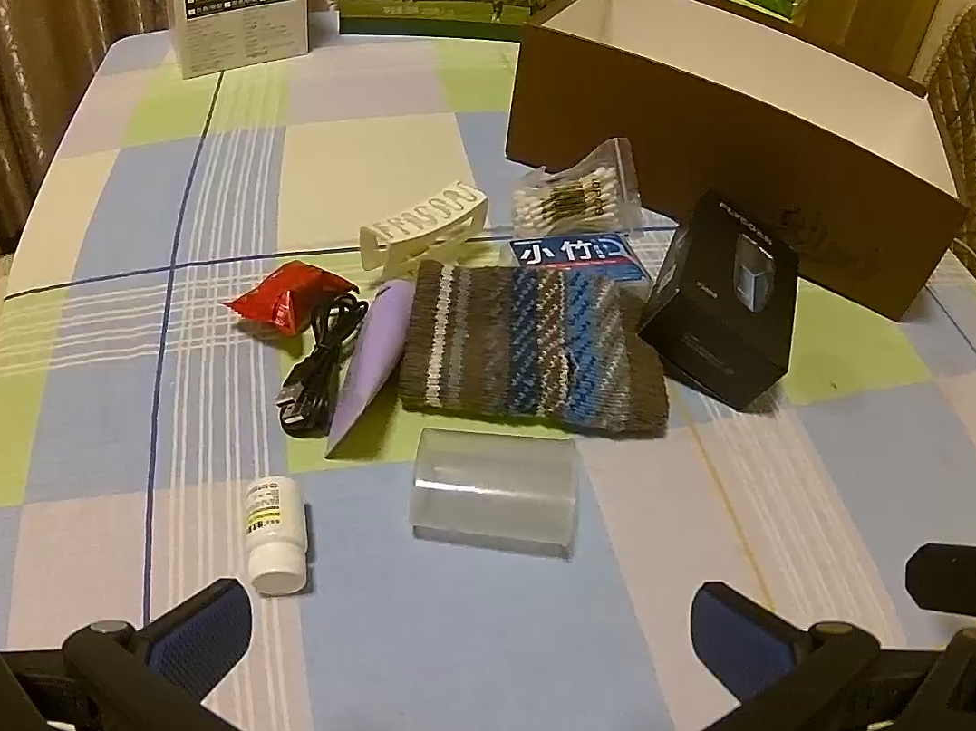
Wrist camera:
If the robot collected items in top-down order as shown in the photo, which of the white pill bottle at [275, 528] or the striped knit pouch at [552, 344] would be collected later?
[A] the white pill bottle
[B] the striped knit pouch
A
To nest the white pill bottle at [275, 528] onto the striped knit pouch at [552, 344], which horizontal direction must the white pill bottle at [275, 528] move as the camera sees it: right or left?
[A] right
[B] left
A
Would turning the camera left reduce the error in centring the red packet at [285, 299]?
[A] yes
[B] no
A
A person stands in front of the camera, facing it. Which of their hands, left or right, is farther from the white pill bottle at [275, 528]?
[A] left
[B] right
A
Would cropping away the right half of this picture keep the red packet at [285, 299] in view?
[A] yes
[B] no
A
